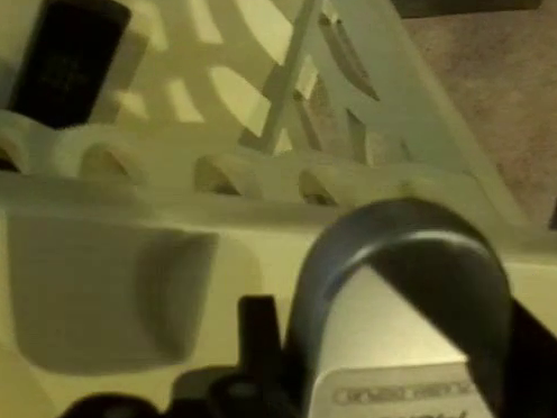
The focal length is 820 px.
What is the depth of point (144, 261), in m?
0.23
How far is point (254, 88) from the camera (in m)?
0.59
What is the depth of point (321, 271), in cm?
14.5
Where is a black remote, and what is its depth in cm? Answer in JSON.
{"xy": [84, 19], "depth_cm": 51.9}
